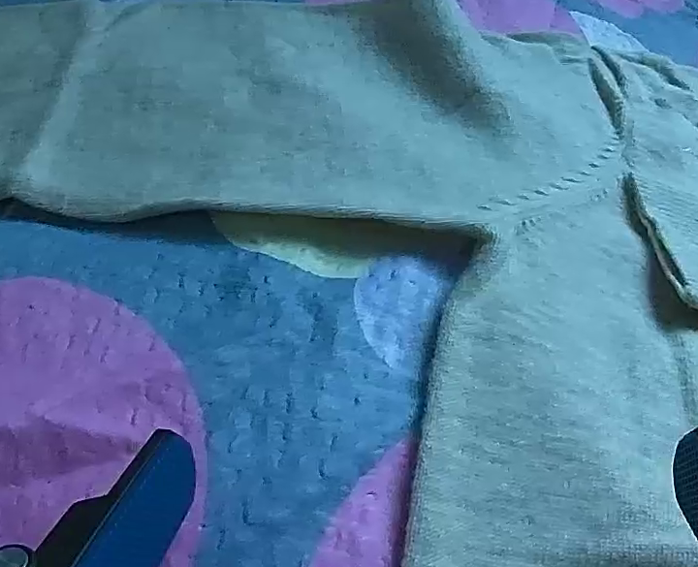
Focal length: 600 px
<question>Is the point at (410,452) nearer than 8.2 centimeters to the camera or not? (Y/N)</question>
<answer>N.</answer>
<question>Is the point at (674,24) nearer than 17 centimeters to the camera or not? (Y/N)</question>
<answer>N.</answer>
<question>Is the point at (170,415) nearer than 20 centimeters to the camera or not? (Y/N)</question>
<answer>Y.</answer>
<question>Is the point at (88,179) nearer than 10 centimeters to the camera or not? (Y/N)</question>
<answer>N.</answer>
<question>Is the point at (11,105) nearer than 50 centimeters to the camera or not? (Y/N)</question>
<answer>Y.</answer>
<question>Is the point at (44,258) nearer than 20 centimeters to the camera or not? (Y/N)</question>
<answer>Y.</answer>
